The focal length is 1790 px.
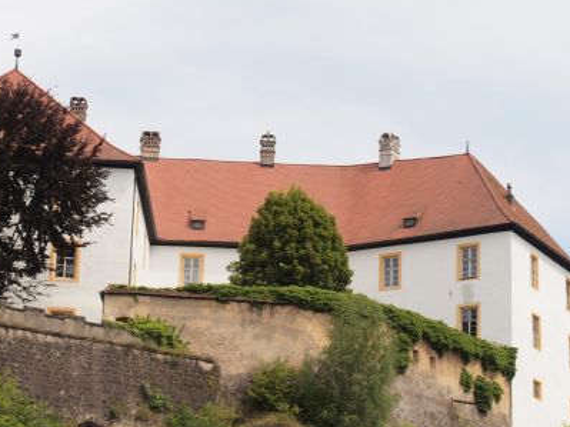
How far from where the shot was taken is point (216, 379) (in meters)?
48.2

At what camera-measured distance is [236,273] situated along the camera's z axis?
182 ft

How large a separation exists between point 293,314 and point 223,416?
4.53 meters

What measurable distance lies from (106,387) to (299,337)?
22.5 feet

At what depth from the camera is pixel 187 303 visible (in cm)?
4973

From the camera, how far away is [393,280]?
6269cm

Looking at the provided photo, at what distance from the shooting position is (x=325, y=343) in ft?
165

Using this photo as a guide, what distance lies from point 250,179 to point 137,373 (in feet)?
76.7

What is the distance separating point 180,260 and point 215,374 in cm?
1614

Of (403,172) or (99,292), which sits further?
(403,172)

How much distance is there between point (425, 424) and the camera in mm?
53136

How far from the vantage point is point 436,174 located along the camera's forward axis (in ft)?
218

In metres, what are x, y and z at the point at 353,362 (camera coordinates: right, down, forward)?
(1.85, 4.00, 48.14)

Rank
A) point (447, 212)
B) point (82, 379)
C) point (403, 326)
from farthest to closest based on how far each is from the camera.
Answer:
point (447, 212) → point (403, 326) → point (82, 379)

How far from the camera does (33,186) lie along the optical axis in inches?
1973

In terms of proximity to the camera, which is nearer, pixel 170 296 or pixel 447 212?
pixel 170 296

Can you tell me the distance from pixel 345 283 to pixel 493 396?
5.99 m

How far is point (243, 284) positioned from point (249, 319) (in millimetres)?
4792

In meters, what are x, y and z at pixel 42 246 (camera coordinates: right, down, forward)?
(-6.75, 0.91, 49.81)

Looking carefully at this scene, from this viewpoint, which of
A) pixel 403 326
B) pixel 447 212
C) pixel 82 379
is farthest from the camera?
pixel 447 212

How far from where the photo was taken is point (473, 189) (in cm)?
6387

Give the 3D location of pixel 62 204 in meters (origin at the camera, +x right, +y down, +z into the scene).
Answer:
(-6.21, -0.24, 49.95)
